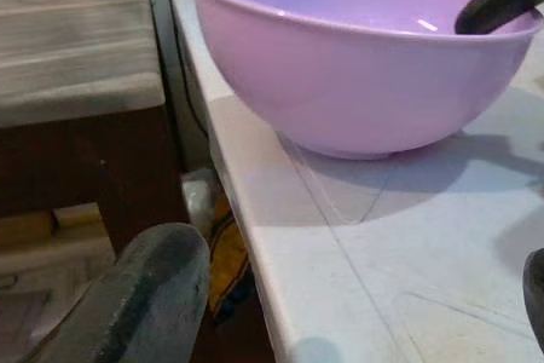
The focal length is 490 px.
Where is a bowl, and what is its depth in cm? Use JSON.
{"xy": [356, 46], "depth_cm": 15.3}
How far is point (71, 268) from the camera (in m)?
0.837
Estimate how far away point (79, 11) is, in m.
0.451
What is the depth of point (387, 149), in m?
0.201
